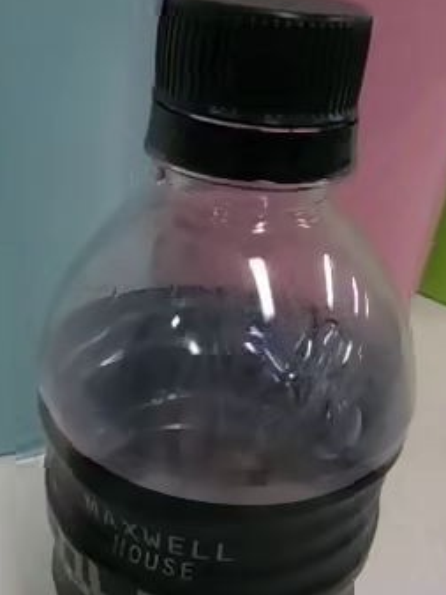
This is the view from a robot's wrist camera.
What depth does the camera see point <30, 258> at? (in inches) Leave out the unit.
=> 9.4
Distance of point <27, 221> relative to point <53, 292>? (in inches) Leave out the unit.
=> 1.1
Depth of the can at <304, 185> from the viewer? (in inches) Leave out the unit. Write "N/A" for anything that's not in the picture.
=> N/A
